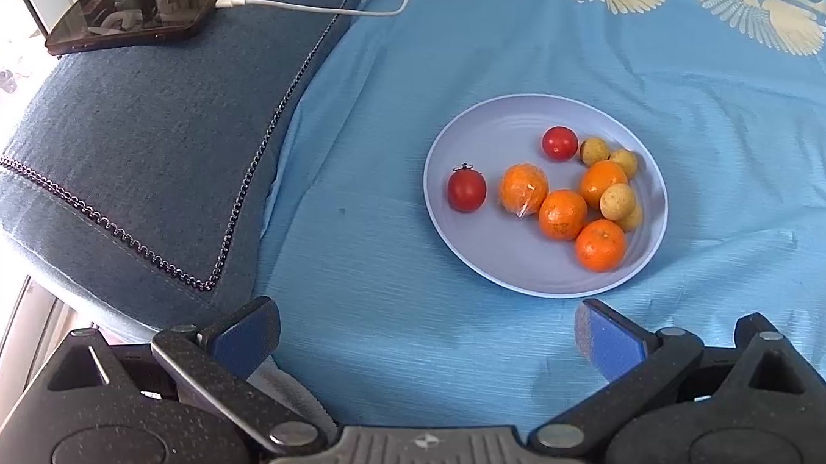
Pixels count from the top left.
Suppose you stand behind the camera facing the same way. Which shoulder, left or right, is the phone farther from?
right
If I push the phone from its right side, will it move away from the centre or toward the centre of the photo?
away from the centre
